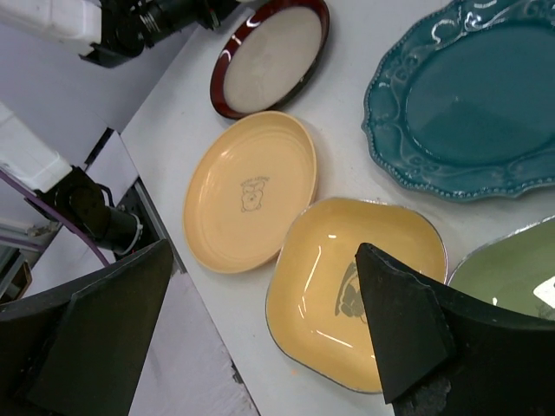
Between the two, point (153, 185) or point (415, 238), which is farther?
point (153, 185)

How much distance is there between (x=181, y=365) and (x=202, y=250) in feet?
0.446

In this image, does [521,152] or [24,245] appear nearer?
[521,152]

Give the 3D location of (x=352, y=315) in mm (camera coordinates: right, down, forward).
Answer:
(65, 89, 296)

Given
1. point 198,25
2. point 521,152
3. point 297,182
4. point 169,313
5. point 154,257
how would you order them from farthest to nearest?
point 198,25, point 169,313, point 297,182, point 521,152, point 154,257

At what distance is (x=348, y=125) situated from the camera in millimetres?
368

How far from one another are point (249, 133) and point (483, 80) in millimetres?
263

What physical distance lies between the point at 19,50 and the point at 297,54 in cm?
49.6

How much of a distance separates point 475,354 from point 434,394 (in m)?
0.023

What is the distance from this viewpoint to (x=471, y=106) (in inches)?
11.38

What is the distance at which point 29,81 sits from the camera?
0.612m

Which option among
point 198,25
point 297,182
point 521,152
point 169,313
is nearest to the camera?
point 521,152

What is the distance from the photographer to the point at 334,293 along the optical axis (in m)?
0.312

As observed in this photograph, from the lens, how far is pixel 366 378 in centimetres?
26.1

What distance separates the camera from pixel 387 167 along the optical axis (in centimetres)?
30.0

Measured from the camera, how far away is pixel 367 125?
1.067ft

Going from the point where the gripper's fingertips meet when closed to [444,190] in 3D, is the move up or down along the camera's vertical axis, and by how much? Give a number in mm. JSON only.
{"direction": "up", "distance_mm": 35}

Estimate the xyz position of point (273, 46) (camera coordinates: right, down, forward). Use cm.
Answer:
(-0.6, -23.9, 48.4)

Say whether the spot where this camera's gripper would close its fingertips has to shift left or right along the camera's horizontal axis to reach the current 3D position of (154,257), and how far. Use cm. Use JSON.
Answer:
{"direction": "left", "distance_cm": 4.2}

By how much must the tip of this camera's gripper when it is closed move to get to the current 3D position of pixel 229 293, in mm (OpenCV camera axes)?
(-49, 75, 240)

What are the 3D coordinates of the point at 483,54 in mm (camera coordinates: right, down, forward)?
(182, -141, 297)

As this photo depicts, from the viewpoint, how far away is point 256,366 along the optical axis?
338 mm

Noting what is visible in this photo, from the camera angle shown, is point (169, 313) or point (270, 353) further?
point (169, 313)

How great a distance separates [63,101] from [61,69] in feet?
0.202

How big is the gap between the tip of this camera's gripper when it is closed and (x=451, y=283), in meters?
0.155

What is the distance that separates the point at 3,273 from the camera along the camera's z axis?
31.15 inches

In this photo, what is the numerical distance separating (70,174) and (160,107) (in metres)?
0.260
